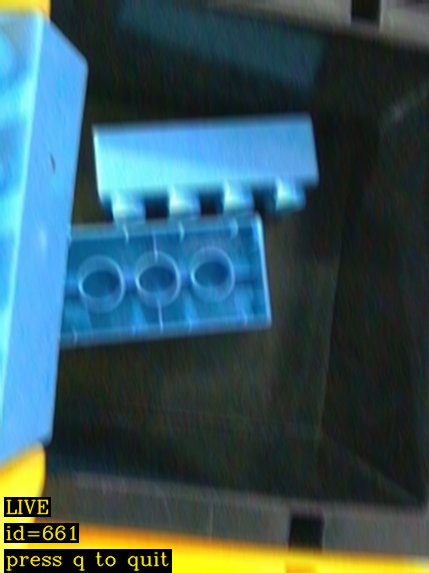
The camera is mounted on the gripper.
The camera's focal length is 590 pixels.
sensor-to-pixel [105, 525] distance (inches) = 4.5
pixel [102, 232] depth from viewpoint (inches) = 6.5
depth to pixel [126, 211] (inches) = 6.5
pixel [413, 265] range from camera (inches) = 5.6
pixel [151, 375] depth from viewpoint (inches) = 7.5
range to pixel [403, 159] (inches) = 6.1
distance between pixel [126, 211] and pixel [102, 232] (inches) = 0.4
